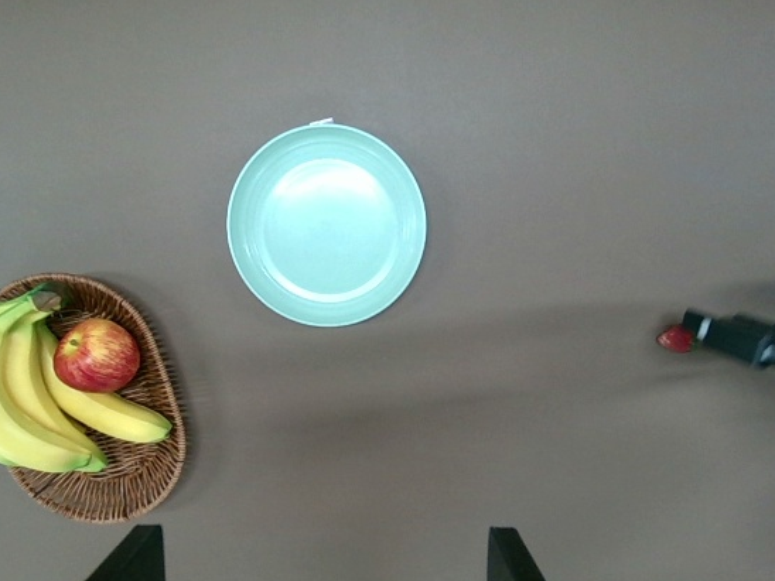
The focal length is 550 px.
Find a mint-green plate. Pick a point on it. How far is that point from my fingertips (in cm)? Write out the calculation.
Where the fingertips would meet: at (327, 538), depth ≈ 16.4 cm
Mint-green plate: at (327, 218), depth ≈ 56.0 cm
Forward = object depth - fingertip depth = 56.0 - 16.4 = 39.6 cm
Right of the fingertips ≈ -2.5 cm
Down from the fingertips ≈ -17.7 cm
Straight-line distance = √(forward² + right² + down²) = √(39.6² + (-2.5)² + (-17.7)²) = 43.4 cm
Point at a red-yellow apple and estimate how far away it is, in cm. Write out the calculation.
Position in the image: (98, 354)
Edge pixels: (96, 318), (96, 390)
Span in pixels = 390 - 318 = 72 px
Actual span ≈ 7.2 cm
Depth = focal length · actual span / span in pixels = 550 · 7.2 / 72 = 55.0 cm
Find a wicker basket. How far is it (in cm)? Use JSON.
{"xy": [139, 477], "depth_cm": 61.6}
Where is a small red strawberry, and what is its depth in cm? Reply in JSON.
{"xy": [676, 338], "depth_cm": 56.1}
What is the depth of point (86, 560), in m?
0.647
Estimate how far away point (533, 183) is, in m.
0.551
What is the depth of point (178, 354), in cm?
59.5
